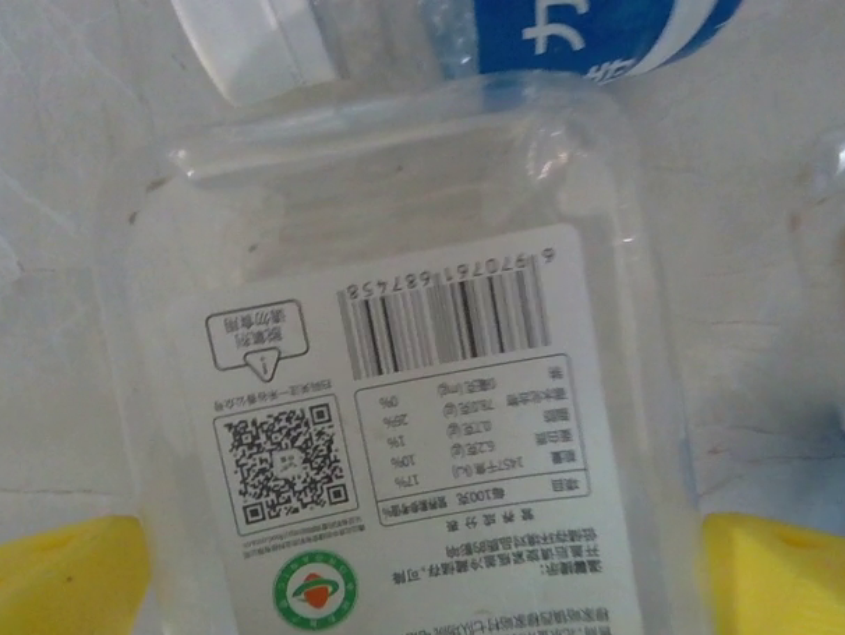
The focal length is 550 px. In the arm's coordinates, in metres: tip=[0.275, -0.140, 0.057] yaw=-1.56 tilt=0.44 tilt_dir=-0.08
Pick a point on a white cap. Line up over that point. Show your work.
White cap: at (261, 49)
Where the gripper would land: (412, 480)
Offset right in the picture ≈ -0.024 m
Offset up in the picture ≈ 0.080 m
Picture right, in the arm's axes = (cos(yaw), sin(yaw)) = (cos(-1.56), sin(-1.56)) = (0.011, -1.000)
Picture up, in the arm's axes = (-sin(yaw), cos(yaw)) = (1.000, 0.011)
Move = offset right · picture right + offset up · picture up = -0.024 · (0.011, -1.000) + 0.080 · (1.000, 0.011) = (0.080, 0.025) m
Target = tip + move = (0.275, -0.140) + (0.080, 0.025) = (0.355, -0.115) m
Distance to move = √(0.080² + 0.025²) = 0.084 m
Lined up before moving (within 0.02 m)? 0.084 ≥ 0.02, so no
